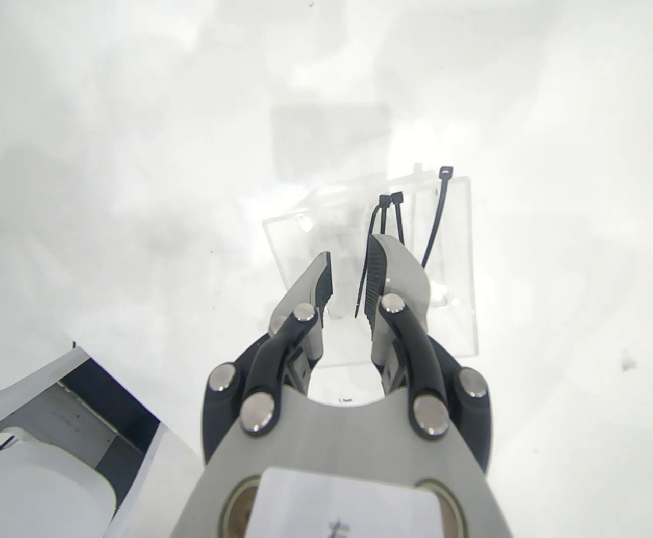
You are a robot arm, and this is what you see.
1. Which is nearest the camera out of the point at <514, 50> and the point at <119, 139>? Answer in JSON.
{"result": "point at <514, 50>"}
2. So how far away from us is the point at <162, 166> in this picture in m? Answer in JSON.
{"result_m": 0.145}
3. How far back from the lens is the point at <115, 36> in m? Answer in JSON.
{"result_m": 0.123}
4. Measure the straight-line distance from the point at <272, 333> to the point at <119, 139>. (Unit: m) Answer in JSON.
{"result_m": 0.164}
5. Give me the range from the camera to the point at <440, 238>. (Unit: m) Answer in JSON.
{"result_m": 0.141}
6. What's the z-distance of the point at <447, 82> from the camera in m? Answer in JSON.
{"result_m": 0.114}
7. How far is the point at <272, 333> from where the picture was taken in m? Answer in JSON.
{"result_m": 0.081}
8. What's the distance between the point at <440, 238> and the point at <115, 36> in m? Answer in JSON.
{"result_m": 0.215}
